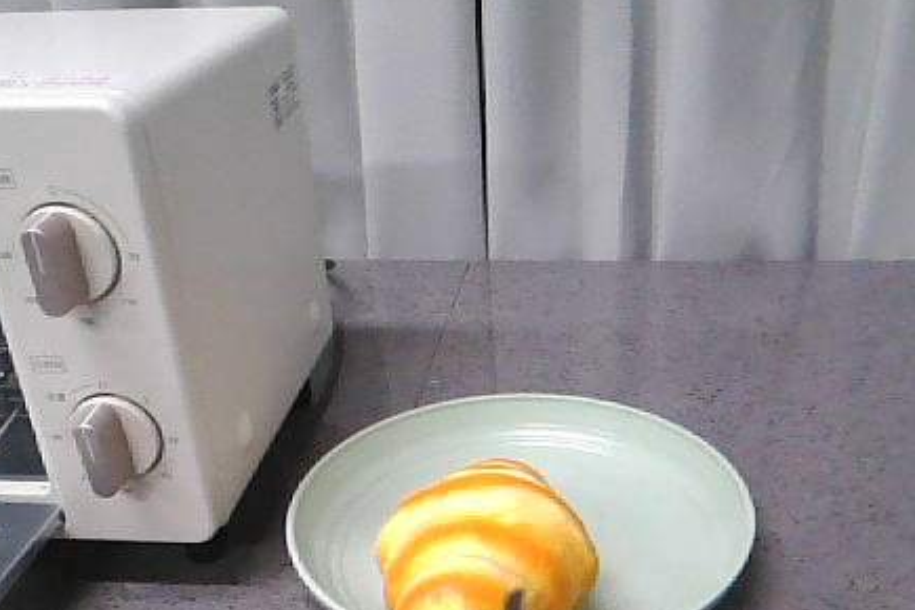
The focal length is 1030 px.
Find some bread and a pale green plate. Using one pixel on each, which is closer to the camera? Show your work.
Bread: pixel (489, 531), depth ≈ 36.2 cm
Pale green plate: pixel (661, 503), depth ≈ 46.7 cm
Comparison: 36.2 < 46.7
Closer to the camera: bread
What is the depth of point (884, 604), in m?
0.42
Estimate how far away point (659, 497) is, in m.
0.47
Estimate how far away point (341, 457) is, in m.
0.48
